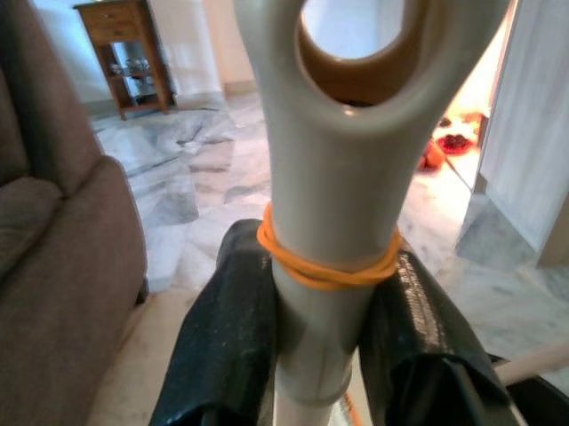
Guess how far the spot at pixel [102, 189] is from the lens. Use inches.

34.3 inches.

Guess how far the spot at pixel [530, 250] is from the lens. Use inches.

42.1 inches.

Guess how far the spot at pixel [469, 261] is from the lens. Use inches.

42.2 inches.

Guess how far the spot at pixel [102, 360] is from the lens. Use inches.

32.2 inches.

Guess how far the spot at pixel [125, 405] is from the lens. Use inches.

33.7 inches.

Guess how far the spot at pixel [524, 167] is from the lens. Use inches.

40.6 inches.

